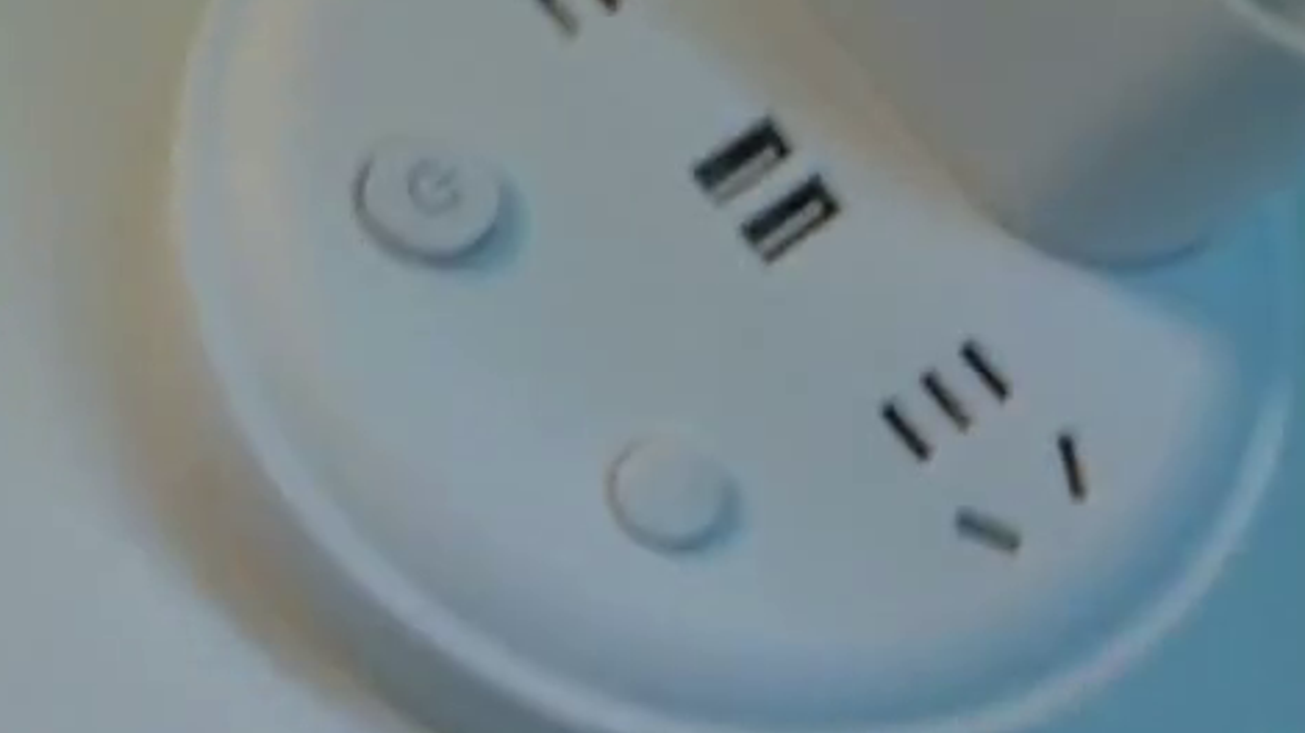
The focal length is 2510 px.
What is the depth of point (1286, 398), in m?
0.29
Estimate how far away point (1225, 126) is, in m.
0.25
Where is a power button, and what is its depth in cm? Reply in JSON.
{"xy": [426, 187], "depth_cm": 27.0}
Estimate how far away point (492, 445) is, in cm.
26.5
